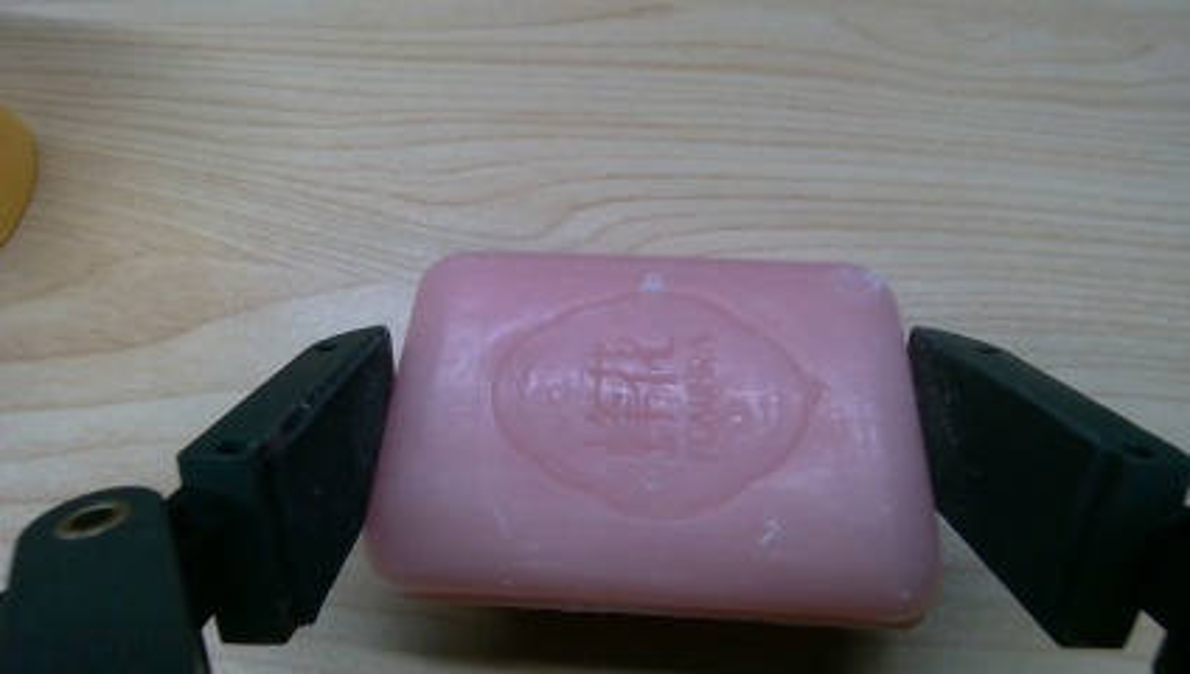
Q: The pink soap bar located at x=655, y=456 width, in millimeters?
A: 45 mm
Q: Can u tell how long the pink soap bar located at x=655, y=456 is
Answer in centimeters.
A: 6.7 cm end to end.
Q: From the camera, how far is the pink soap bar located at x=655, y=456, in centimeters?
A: About 7.3 cm from the camera.
